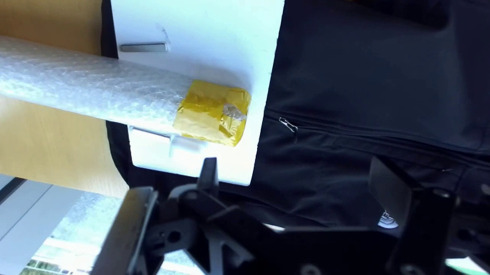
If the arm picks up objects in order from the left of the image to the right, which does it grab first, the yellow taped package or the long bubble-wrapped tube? The long bubble-wrapped tube.
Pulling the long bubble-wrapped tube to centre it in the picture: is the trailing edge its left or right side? Left.
